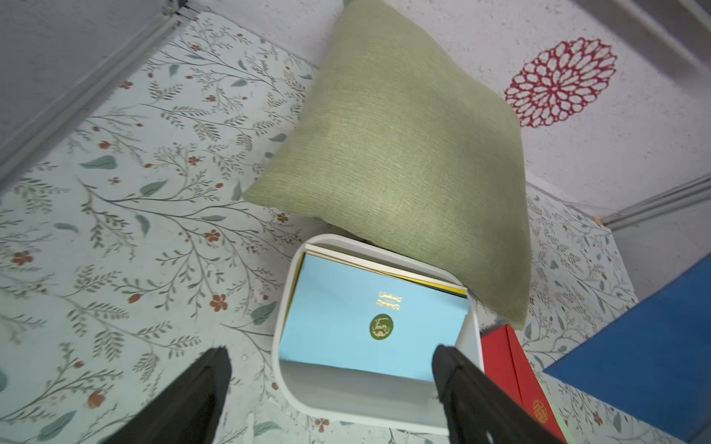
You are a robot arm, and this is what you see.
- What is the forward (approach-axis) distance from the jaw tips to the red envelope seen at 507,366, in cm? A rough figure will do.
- 18 cm forward.
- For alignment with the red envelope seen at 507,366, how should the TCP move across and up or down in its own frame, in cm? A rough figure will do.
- You'd move 26 cm right and 26 cm down.
